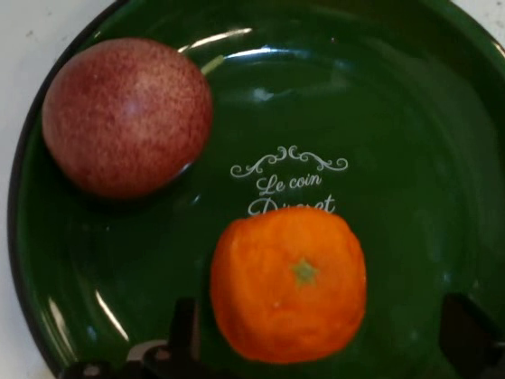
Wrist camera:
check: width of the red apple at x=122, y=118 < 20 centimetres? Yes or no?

Yes

